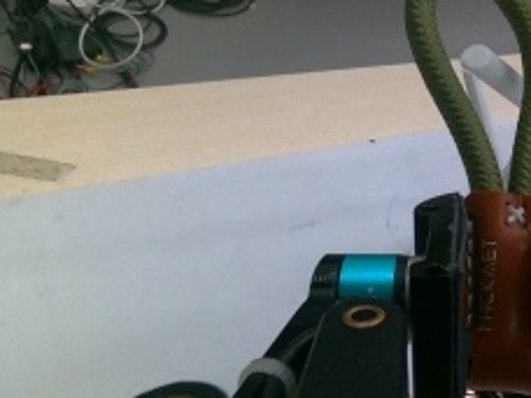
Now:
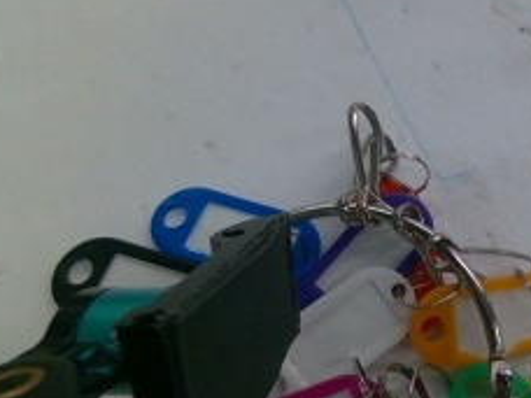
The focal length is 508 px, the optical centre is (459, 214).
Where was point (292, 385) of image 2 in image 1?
out of view
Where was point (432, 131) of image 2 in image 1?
out of view
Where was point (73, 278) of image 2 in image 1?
out of view
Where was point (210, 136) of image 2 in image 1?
out of view
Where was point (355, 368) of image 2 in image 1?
out of view
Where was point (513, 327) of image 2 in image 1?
out of view
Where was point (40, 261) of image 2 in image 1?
out of view
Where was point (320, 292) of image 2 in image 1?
out of view
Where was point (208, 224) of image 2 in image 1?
out of view
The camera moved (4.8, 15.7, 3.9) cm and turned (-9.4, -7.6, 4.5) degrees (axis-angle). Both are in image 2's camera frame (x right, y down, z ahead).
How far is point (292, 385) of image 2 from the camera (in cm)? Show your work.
Match in image 1: out of view, so can't triangulate
Depth ≈ 12.5 cm
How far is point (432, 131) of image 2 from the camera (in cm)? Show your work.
Match in image 1: out of view, so can't triangulate
Depth ≈ 17.0 cm
